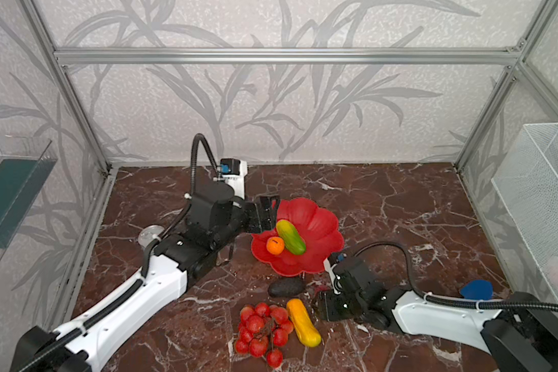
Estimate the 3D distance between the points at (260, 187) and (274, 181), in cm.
5.1
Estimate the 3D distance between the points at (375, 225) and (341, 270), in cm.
40.1
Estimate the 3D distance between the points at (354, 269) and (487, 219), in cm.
67.9
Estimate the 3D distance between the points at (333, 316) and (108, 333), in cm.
50.2
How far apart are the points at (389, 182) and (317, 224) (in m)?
0.30
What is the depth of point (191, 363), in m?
0.84
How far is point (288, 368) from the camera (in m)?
0.84
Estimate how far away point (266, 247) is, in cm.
100.4
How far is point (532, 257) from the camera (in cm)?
79.6
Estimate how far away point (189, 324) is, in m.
0.90
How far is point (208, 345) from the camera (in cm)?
87.1
